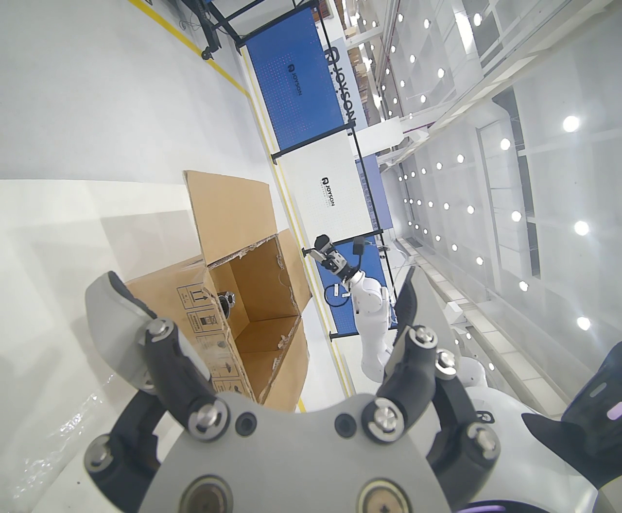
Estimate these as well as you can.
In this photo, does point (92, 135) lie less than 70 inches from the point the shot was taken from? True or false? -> True
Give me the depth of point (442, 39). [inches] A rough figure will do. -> Approx. 167 inches
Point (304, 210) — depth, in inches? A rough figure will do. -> Approx. 130 inches
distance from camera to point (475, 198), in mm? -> Approx. 5315 millimeters
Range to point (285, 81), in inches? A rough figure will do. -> Approx. 115 inches
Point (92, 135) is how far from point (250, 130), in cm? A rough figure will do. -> Approx. 206 centimeters
